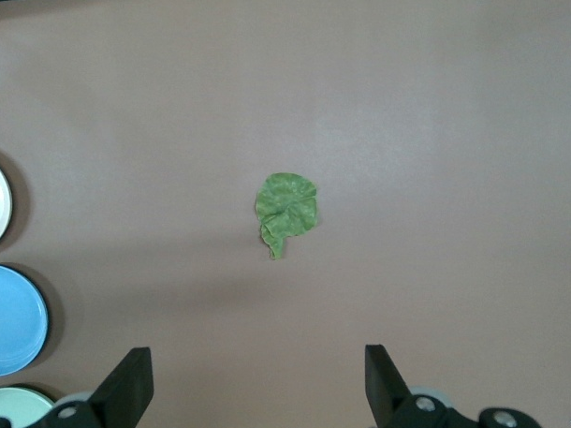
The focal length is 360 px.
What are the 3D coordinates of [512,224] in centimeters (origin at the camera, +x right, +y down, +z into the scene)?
(38.8, 1.8, 61.6)

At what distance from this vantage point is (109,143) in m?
0.62

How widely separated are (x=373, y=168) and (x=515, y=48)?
11.92 inches

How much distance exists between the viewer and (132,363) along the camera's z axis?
13.1cm

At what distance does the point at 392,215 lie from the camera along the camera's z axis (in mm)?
618

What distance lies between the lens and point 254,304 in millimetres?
632

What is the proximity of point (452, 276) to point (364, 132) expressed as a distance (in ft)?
0.96

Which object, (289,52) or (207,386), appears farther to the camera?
(207,386)

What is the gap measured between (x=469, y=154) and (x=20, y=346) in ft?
2.79

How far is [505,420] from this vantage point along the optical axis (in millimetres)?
93

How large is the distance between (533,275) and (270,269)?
17.94 inches

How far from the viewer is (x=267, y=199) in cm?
61.8

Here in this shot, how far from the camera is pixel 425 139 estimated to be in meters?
0.61

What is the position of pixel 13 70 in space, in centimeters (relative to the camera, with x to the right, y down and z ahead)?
(-46.2, -24.3, 61.1)

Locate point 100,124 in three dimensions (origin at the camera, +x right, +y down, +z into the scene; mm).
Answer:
(-316, -153, 615)

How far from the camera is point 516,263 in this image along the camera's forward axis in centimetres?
62.1

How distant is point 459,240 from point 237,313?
1.326 feet

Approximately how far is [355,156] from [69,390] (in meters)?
0.66

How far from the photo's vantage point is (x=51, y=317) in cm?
64.0

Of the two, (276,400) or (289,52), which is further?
(276,400)
